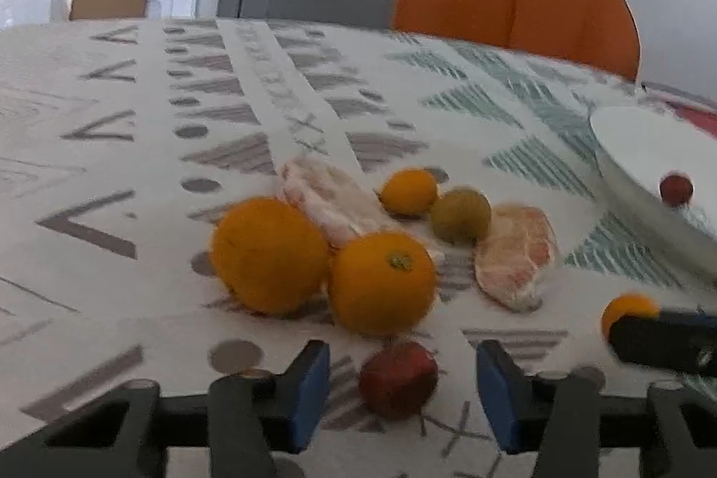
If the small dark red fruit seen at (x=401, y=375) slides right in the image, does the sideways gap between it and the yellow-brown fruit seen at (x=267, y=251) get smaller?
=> No
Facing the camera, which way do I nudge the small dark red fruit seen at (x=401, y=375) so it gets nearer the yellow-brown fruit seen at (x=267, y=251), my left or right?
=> Right
